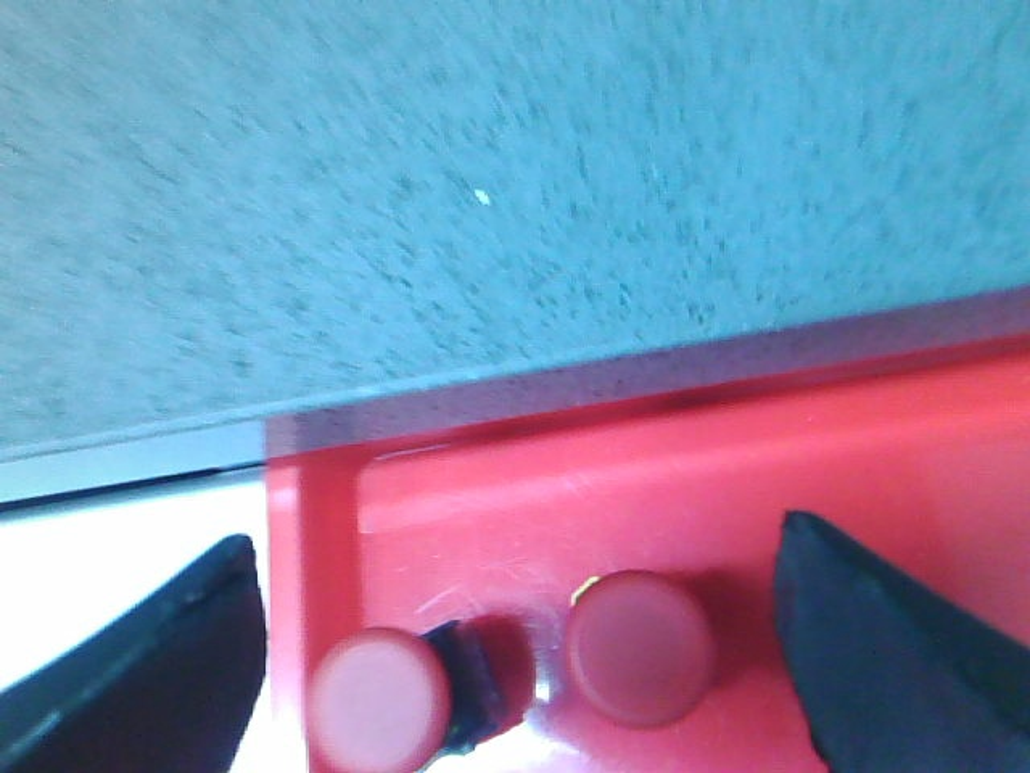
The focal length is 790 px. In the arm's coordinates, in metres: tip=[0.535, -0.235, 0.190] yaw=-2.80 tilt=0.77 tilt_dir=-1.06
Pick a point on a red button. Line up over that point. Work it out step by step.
Red button: at (638, 635)
Going straight down, the gripper lands at: (586, 630)
Offset right in the image ≈ 0.012 m
Offset up in the image ≈ -0.002 m
Image right, in the arm's axes = (cos(yaw), sin(yaw)) = (cos(-2.80), sin(-2.80)) = (-0.942, -0.335)
Image up, in the arm's axes = (-sin(yaw), cos(yaw)) = (0.335, -0.942)
Move = offset right × image right + offset up × image up = 0.012 × (-0.942, -0.335) + (-0.002) × (0.335, -0.942) = (-0.012, -0.002) m
New position = tip + move = (0.535, -0.235) + (-0.012, -0.002) = (0.523, -0.237) m
Distance to move = √((-0.012)² + (-0.002)²) = 0.012 m
Lined up before moving (within 0.02 m)? 0.012 < 0.02, so yes
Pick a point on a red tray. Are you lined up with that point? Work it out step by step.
Red tray: at (480, 522)
Going straight down, the gripper lands at: (586, 630)
Offset right in the image ≈ -0.043 m
Offset up in the image ≈ 0.043 m
Image right, in the arm's axes = (cos(yaw), sin(yaw)) = (cos(-2.80), sin(-2.80)) = (-0.942, -0.335)
Image up, in the arm's axes = (-sin(yaw), cos(yaw)) = (0.335, -0.942)
Move = offset right × image right + offset up × image up = -0.043 × (-0.942, -0.335) + 0.043 × (0.335, -0.942) = (0.055, -0.026) m
New position = tip + move = (0.535, -0.235) + (0.055, -0.026) = (0.590, -0.261) m
Distance to move = √(0.055² + (-0.026)²) = 0.061 m
Lined up (within 0.02 m)? 0.061 ≥ 0.02, so no
